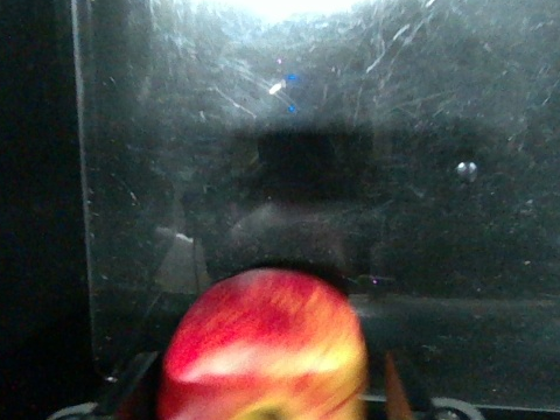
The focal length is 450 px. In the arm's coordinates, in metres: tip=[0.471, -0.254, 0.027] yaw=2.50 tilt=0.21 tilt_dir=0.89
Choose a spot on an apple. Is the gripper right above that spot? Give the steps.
Apple: pixel (261, 372)
Spot straight below the gripper: (275, 367)
Gap right in the picture ~ -0.001 m
Gap up in the picture ~ 0.018 m
Picture right, in the arm's axes = (cos(yaw), sin(yaw)) = (cos(2.50), sin(2.50)) = (-0.801, 0.598)
Picture up, in the arm's axes = (-sin(yaw), cos(yaw)) = (-0.598, -0.801)
Move = gap right * picture right + gap up * picture up = -0.001 * (-0.801, 0.598) + 0.018 * (-0.598, -0.801) = (-0.010, -0.015) m
Goal = tip + move = (0.471, -0.254) + (-0.010, -0.015) = (0.461, -0.269) m
Distance to move = sqrt((-0.010)**2 + (-0.015)**2) = 0.018 m
Lined up (within 0.02 m)? 0.018 < 0.02, so yes
